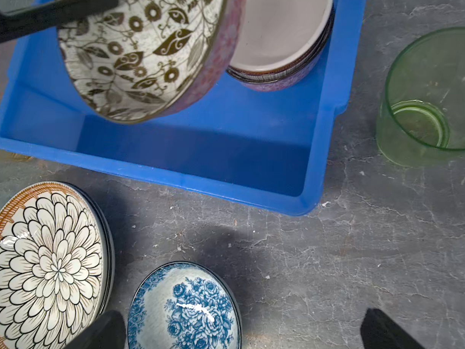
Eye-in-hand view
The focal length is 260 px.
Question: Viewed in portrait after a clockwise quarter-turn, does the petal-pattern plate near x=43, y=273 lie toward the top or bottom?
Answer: Top.

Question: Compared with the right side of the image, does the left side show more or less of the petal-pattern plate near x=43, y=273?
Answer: More.

